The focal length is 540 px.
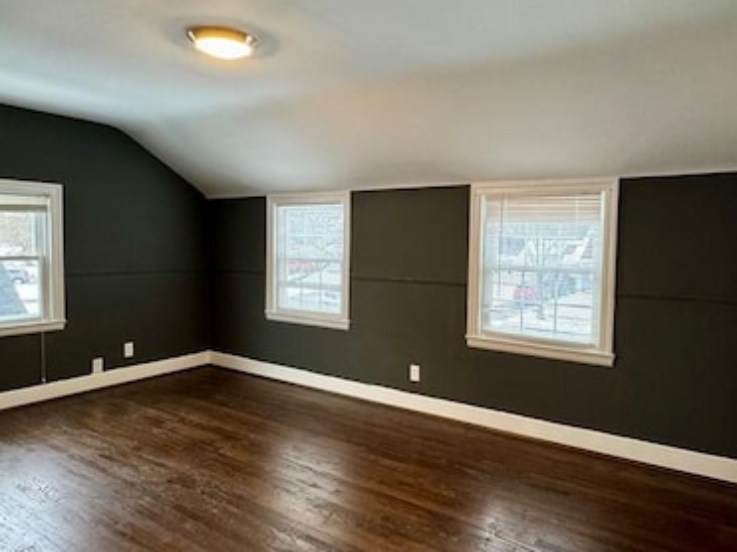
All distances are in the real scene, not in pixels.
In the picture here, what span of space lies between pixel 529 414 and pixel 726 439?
126 cm

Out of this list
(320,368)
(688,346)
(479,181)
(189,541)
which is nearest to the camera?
(189,541)

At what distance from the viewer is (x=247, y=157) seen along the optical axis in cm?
489

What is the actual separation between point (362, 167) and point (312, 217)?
1.04 meters

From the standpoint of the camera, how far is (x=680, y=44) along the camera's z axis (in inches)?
93.0

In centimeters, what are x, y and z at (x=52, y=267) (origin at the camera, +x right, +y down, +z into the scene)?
(-268, -8, 483)

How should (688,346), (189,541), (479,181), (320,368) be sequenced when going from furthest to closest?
(320,368) → (479,181) → (688,346) → (189,541)

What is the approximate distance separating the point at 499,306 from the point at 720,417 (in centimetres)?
161

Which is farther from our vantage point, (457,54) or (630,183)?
(630,183)

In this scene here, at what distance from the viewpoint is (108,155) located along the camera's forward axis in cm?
514

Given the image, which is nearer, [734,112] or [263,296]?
[734,112]

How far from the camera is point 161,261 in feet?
18.6

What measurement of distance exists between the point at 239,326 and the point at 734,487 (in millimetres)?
4591

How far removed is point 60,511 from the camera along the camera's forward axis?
9.63ft

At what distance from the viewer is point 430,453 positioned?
11.9 feet

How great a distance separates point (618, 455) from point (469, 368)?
1.23 m

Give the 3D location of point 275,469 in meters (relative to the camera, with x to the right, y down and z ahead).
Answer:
(-0.57, 1.21, 3.43)

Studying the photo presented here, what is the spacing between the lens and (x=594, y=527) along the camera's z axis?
2.65 m

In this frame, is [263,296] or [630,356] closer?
[630,356]

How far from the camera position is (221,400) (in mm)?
4879

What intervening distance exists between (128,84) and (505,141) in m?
2.55

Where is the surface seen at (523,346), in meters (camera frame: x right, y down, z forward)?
(1.17, 0.52, 3.94)

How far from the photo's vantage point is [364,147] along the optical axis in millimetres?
4139
